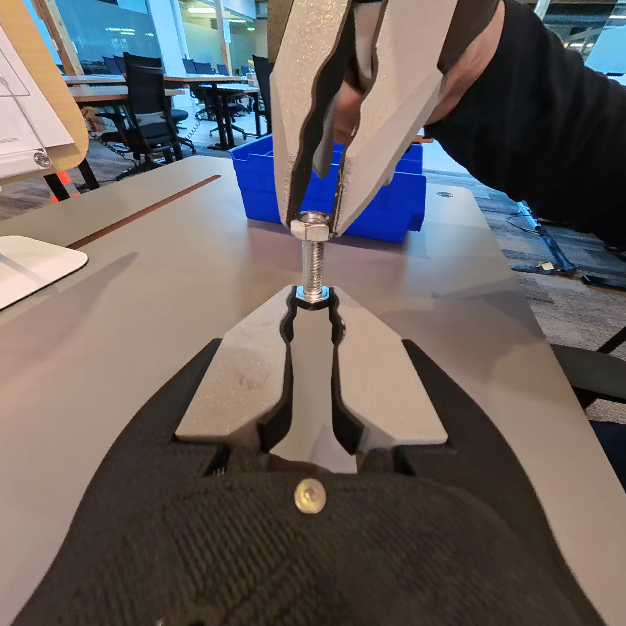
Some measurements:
The surface at x=25, y=574 is how far from the camera, in metres? Roughly is fine. Tell me briefly.

0.13 meters or so.

Okay, the surface at x=155, y=395 versus the surface at x=70, y=50: which one's closer to the camera? Answer in a sentence.

The surface at x=155, y=395 is in front.

Distance, the surface at x=155, y=395 to the surface at x=562, y=275, in metres? Roughly is fine. Answer in a sentence.

I get 2.54 meters.

Looking from the camera, how much further away is the surface at x=64, y=44 than the surface at x=562, y=275, in metres? Roughly is fine. Tell me briefly.

By about 1.86 meters.

What's the distance from my viewpoint to the surface at x=52, y=363, in metres? Roughly is fine. Tell me briefly.

Close to 0.22 meters.

What distance is the surface at x=538, y=365 from the camera at, in metres? Roughly is fine. Tell me briefly.

Approximately 0.24 meters.

Now find how far the surface at x=52, y=363 is from the surface at x=64, y=44. Give it in metres. Roughly is fine. Tell me briefly.

6.13 meters or so.

